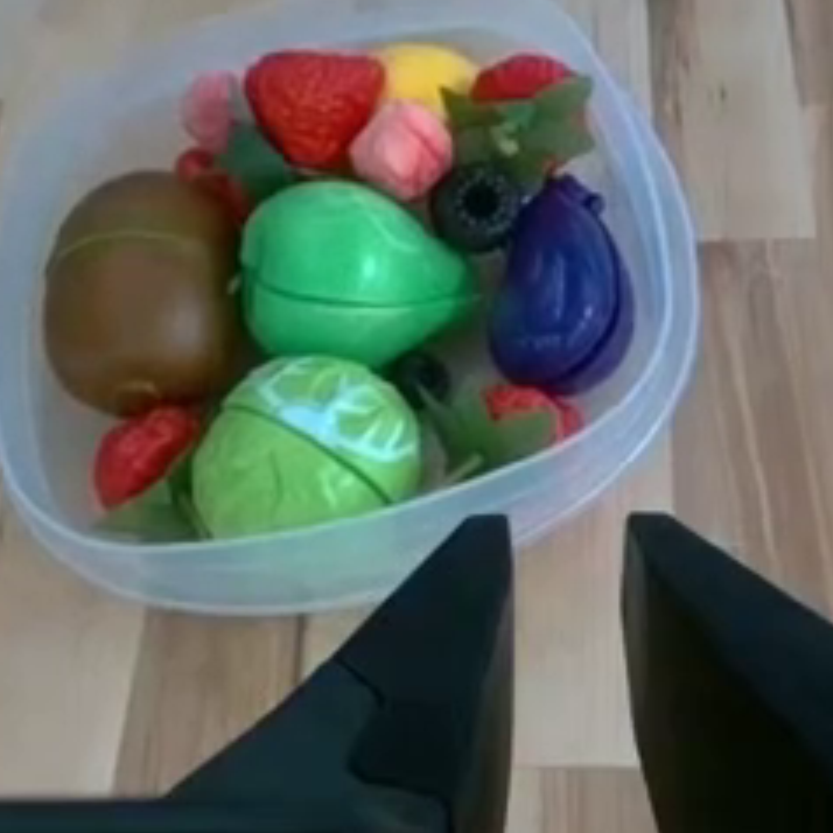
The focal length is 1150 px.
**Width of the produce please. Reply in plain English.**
It's about 5.8 centimetres across.

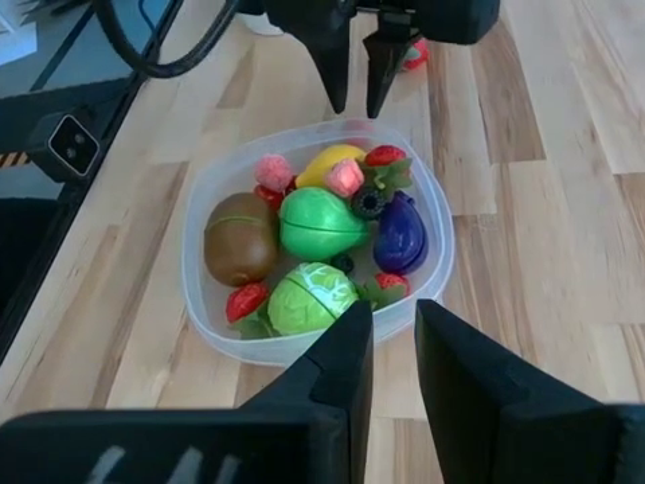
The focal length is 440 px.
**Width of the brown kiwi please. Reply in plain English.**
It's about 4.8 centimetres across.

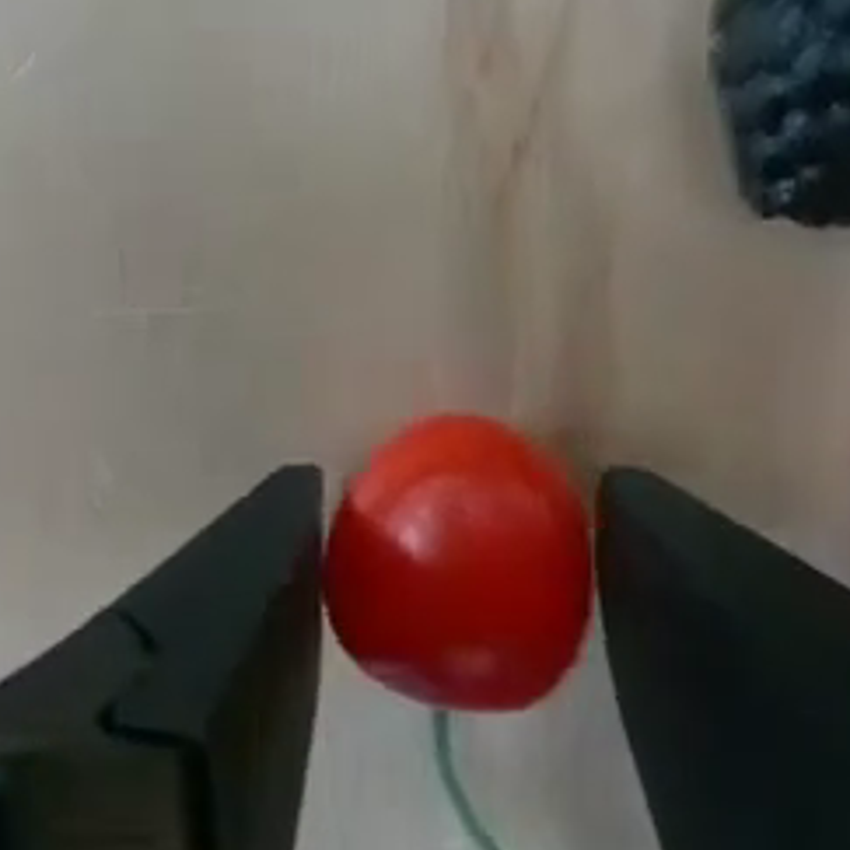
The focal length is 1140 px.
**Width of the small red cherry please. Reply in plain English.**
It's about 2.5 centimetres across.

